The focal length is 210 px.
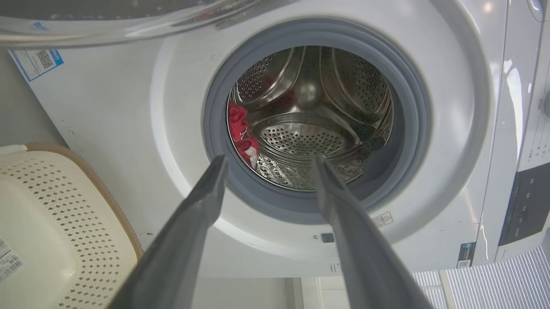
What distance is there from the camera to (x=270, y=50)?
0.938 feet

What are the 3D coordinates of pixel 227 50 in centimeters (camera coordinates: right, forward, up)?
(-6.4, 29.7, 14.0)

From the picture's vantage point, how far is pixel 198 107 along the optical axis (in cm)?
34.4

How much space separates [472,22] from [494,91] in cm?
9.1

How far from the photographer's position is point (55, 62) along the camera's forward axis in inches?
12.93

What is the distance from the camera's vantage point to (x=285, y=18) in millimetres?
268

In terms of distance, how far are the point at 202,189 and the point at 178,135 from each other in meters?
0.316

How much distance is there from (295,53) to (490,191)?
21.32 inches

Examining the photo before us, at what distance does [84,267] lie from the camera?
0.391 metres

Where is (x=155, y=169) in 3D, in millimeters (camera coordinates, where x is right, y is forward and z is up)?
(-219, 390, -38)

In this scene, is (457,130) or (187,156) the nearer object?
(457,130)

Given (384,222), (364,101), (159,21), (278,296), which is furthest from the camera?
(278,296)

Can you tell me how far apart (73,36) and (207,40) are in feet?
0.694

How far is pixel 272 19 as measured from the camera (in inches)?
10.67

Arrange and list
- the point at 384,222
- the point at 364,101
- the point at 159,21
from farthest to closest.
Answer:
the point at 364,101 > the point at 384,222 > the point at 159,21

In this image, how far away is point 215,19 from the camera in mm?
278

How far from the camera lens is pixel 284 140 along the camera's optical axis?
30.37 inches

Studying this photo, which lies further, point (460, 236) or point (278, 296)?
point (278, 296)

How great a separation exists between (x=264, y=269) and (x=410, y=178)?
348mm

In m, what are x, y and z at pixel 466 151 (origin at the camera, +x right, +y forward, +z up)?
(0.276, 0.293, -0.003)

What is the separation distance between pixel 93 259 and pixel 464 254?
687 millimetres

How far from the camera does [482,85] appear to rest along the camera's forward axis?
0.250 metres

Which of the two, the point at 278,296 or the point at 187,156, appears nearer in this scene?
the point at 187,156
